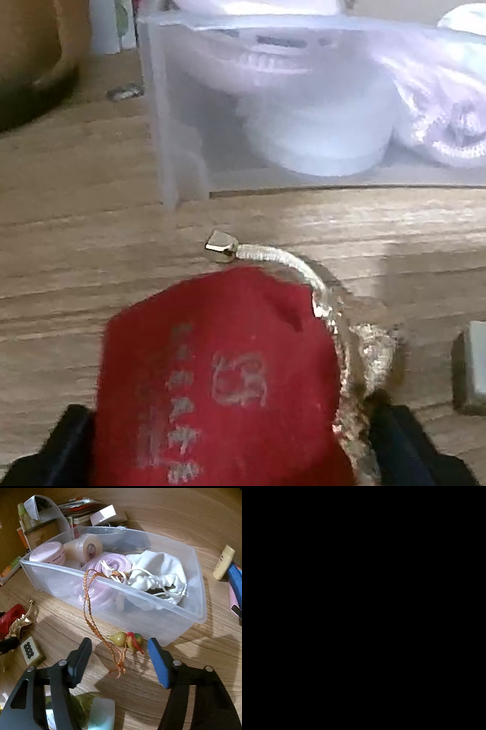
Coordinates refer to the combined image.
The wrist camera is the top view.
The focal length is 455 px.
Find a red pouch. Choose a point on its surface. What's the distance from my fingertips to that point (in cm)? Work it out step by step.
Where the fingertips would meet: pixel (239, 414), depth ~ 13.1 cm
Red pouch: pixel (218, 409), depth ~ 9.4 cm
Ahead = object depth - fingertip depth = 9.4 - 13.1 = -3.7 cm
Right of the fingertips ~ -0.4 cm
Down from the fingertips ~ -1.1 cm
Total distance = sqrt(ahead**2 + right**2 + down**2) = sqrt((-3.7)**2 + (-0.4)**2 + (-1.1)**2) = 3.9 cm
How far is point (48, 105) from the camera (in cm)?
20.7
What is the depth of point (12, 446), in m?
0.115
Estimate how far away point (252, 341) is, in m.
0.102
